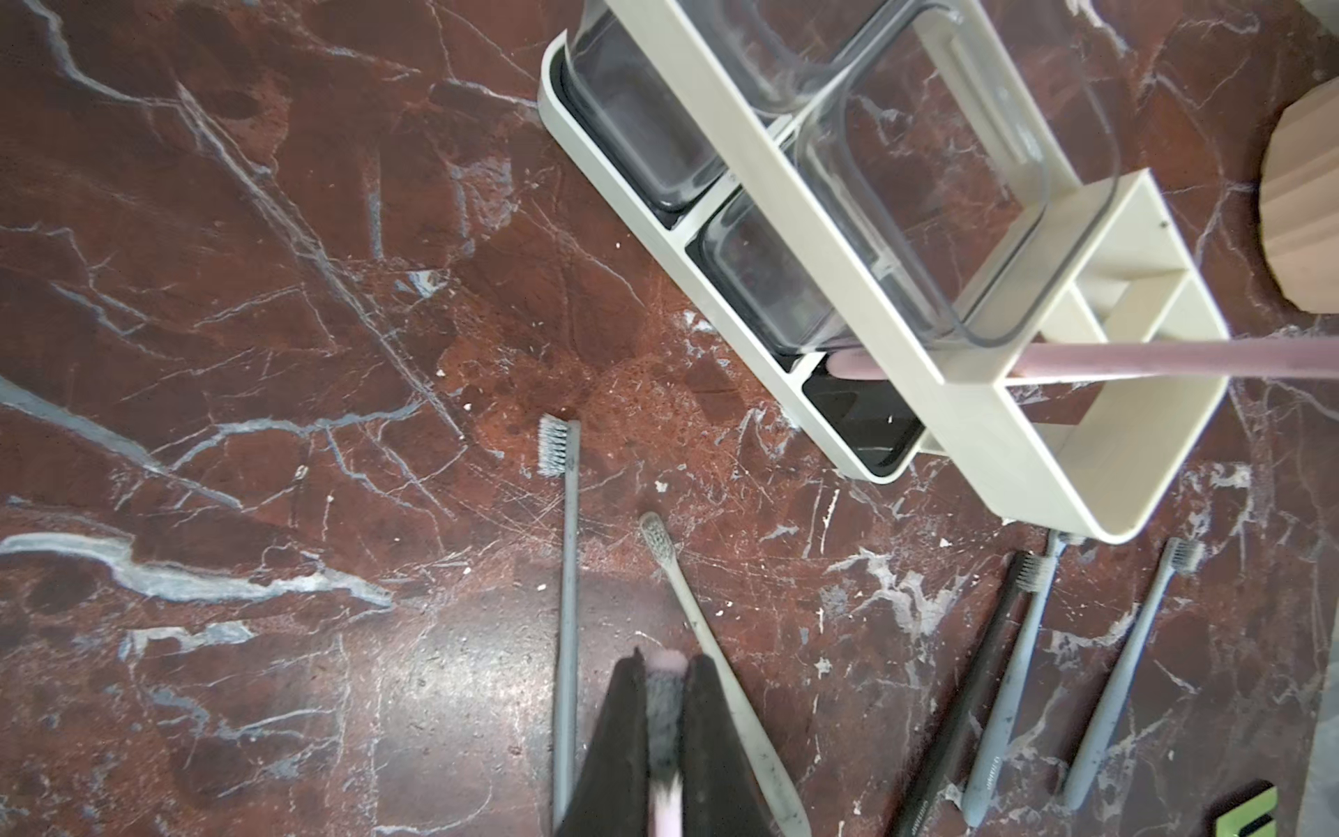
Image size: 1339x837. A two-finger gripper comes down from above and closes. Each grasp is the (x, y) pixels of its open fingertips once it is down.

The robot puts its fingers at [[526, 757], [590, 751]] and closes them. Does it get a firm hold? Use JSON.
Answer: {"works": false, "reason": "slips"}

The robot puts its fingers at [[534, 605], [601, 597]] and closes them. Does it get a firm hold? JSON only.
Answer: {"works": true}

